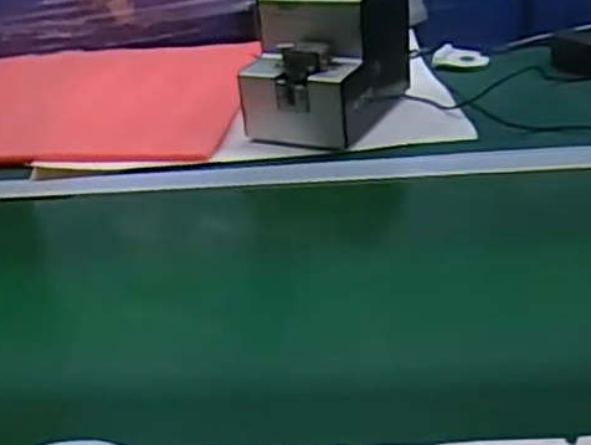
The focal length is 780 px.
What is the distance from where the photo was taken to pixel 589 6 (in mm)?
1191

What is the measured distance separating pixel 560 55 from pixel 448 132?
0.259m

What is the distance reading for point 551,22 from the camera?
1.202 metres

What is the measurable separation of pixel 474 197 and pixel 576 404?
0.339m

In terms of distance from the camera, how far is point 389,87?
925mm

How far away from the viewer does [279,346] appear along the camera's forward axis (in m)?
1.303

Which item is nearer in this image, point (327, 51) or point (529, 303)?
point (327, 51)

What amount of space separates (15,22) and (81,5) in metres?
0.106

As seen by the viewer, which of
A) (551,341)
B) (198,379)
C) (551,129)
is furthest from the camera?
(198,379)

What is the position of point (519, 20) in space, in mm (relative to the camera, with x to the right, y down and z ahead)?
(332, -299, 1194)

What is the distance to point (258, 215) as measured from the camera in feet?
4.202

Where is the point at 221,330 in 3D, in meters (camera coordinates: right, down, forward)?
(-0.126, 0.184, 1.325)

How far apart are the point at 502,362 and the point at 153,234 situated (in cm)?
60.1

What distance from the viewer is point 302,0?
0.830m

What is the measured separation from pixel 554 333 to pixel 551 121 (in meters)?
0.425

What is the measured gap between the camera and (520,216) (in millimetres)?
1186

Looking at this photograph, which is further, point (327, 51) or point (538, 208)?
point (538, 208)

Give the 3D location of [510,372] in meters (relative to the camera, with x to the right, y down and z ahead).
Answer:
(0.330, 0.230, 1.203)

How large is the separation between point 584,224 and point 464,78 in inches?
11.31

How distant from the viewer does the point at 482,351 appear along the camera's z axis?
4.012ft

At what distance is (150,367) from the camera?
1.326 m

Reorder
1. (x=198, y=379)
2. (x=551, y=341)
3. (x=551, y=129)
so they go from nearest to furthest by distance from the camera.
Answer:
(x=551, y=129)
(x=551, y=341)
(x=198, y=379)
